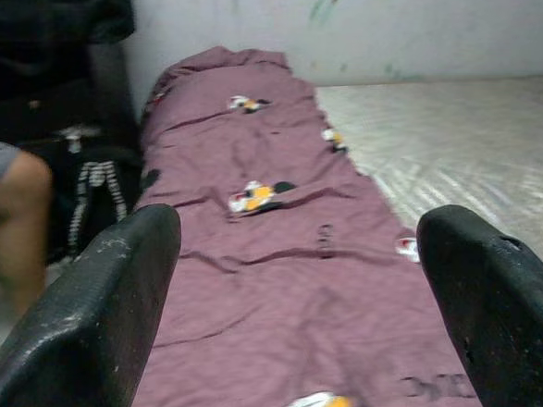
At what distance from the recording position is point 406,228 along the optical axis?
66.7cm

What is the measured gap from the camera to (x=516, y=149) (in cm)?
98.7

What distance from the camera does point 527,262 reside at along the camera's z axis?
6.7cm

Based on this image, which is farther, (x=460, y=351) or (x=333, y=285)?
(x=333, y=285)

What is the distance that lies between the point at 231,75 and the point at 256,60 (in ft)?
0.43

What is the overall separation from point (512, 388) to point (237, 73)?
4.214 ft

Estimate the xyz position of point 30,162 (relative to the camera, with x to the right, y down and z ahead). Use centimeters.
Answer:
(-52.0, -8.9, 81.6)

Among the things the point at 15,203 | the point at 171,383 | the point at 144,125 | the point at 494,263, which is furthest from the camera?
the point at 144,125

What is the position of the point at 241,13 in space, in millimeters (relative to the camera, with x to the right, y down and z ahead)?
(-101, -655, 1292)

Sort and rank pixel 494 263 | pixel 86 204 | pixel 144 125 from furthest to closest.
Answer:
1. pixel 144 125
2. pixel 86 204
3. pixel 494 263

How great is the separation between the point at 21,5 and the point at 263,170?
66.4cm

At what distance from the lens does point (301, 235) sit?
2.138ft

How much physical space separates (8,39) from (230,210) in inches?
26.62

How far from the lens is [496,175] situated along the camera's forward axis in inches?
34.42

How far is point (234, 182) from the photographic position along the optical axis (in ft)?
2.66

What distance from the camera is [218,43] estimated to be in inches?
52.31

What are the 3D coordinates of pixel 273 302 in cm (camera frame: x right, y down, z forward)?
(0.3, 14.0, 53.6)

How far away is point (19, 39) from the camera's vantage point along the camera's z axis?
88.3 centimetres

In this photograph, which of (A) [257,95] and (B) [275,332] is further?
(A) [257,95]

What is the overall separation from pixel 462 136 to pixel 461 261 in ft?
3.67

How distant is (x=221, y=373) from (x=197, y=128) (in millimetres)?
728

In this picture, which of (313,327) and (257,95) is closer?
(313,327)

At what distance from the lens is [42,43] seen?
889mm
